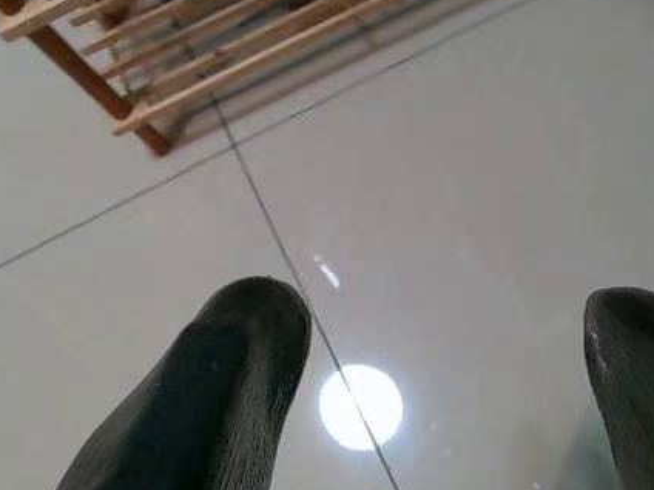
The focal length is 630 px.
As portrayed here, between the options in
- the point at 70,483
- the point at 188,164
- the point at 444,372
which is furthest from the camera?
the point at 188,164

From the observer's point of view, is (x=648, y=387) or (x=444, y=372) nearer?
(x=648, y=387)

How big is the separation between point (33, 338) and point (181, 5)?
0.477 meters

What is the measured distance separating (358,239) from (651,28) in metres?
0.483

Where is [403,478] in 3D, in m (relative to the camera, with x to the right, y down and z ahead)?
(0.084, 0.257, 0.683)

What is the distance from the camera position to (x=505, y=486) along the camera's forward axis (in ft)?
2.142

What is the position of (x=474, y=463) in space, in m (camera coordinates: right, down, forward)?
(0.160, 0.238, 0.668)

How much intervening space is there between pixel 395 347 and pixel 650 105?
0.456 meters

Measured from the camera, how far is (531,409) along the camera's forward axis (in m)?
0.668

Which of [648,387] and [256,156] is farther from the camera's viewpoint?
[256,156]

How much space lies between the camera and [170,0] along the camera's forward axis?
0.894 metres

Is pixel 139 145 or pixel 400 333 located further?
pixel 139 145

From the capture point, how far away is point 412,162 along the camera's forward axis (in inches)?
31.16

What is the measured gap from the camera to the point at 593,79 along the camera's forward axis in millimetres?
788

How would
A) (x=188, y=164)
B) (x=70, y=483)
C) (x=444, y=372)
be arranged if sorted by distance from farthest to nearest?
(x=188, y=164), (x=444, y=372), (x=70, y=483)

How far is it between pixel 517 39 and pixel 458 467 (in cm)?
54.7

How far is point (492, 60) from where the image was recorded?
0.809 m

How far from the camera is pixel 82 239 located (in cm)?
87.6

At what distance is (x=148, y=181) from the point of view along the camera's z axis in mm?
872

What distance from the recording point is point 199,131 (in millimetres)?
871

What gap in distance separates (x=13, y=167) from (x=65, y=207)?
4.25 inches

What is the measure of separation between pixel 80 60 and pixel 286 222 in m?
0.292

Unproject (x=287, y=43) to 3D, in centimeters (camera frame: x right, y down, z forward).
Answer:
(-4.8, -25.3, 79.9)
